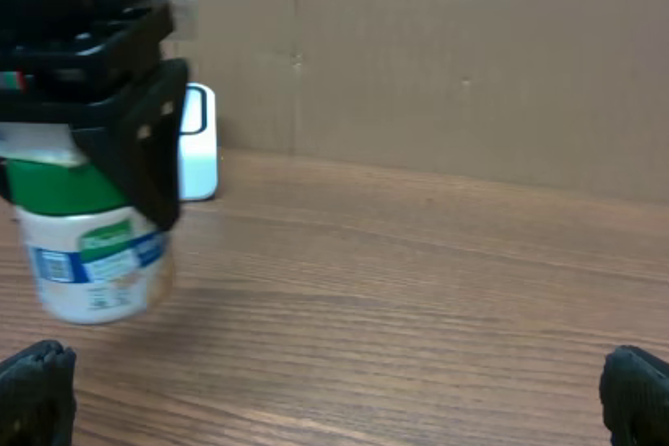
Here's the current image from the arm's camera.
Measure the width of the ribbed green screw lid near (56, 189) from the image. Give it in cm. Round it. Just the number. 2
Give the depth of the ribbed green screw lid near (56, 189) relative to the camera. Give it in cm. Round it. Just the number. 22
